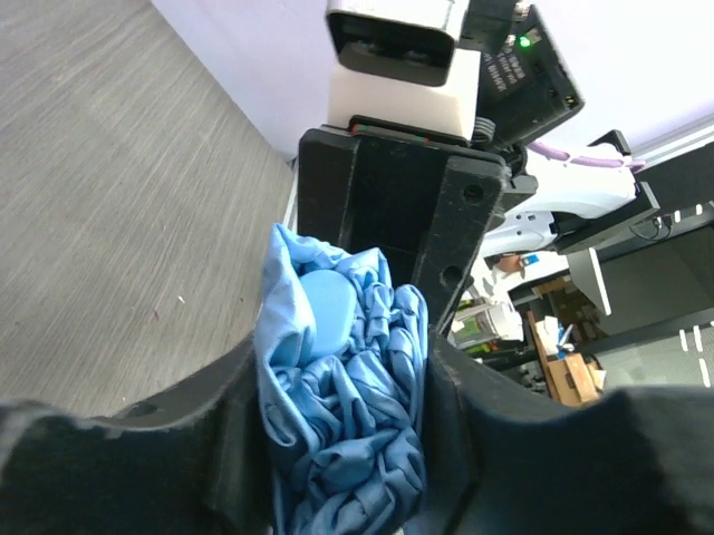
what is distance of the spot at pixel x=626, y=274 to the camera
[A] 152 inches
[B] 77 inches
[A]

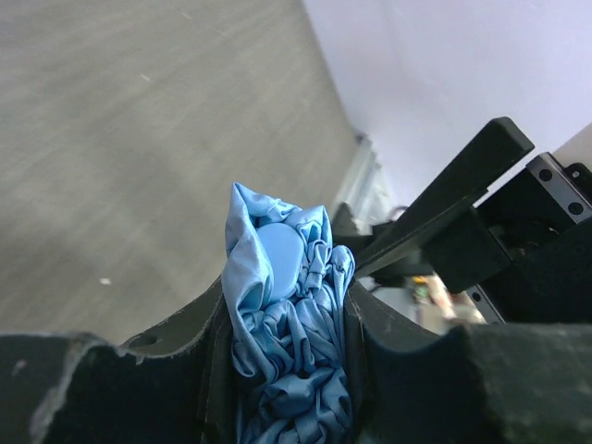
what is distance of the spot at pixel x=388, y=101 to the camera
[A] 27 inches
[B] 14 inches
[A]

